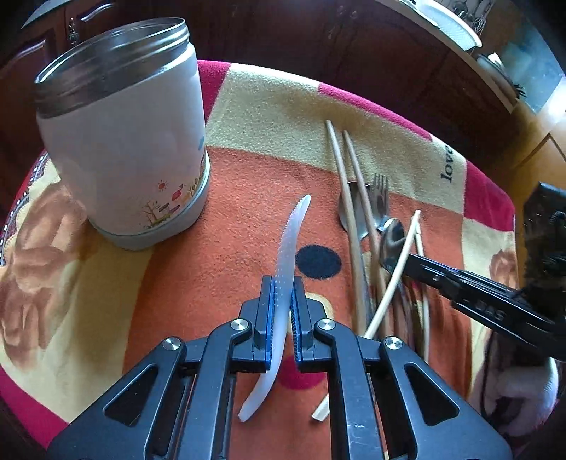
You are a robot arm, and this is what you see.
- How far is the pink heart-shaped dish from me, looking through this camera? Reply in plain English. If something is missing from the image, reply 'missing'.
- missing
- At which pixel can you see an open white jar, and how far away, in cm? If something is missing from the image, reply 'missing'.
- (x=124, y=149), 7 centimetres
